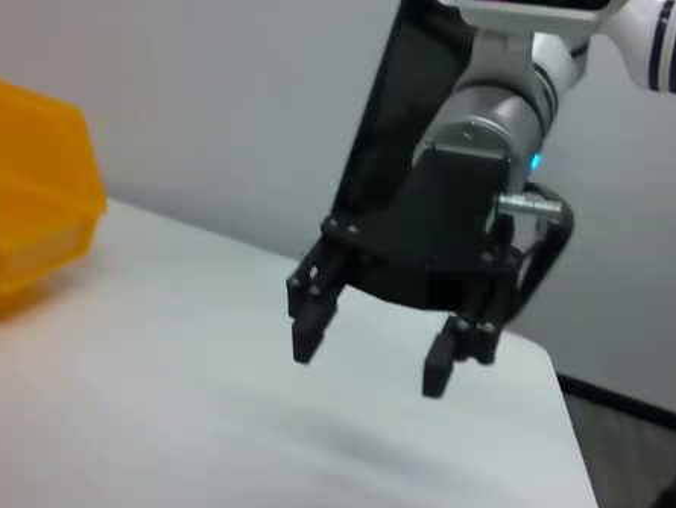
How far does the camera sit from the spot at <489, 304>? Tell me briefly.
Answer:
42.4 centimetres, roughly.
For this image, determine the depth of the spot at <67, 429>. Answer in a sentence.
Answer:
It's roughly 46.6 centimetres from the lens.
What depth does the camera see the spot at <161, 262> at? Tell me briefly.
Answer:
Depth: 74.2 centimetres.
